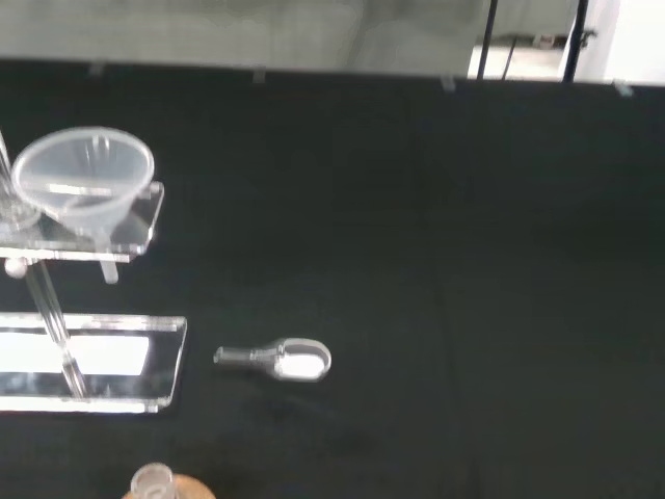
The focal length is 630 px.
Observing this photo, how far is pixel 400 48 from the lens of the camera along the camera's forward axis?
1.073 meters

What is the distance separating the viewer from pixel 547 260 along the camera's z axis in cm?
71.4

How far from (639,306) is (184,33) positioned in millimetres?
793

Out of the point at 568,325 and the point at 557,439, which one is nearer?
the point at 557,439

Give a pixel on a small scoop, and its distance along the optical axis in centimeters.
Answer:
(275,360), 57.8 centimeters

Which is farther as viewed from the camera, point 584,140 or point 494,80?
point 494,80

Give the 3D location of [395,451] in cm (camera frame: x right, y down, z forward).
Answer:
(5.0, 16.7, 52.8)

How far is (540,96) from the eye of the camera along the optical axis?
990 millimetres

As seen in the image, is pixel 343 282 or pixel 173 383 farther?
pixel 343 282

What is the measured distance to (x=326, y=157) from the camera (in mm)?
832

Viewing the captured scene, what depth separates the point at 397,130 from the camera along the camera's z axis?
0.892 metres

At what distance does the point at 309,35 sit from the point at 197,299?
0.591 meters

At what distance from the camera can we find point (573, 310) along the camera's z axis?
0.660m

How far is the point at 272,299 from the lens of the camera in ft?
2.108

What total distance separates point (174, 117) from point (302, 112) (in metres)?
0.179

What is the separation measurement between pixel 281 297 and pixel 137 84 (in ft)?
1.552

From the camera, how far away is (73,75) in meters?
0.940

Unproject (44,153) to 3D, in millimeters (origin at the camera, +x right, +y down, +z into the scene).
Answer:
(-201, -67, 442)
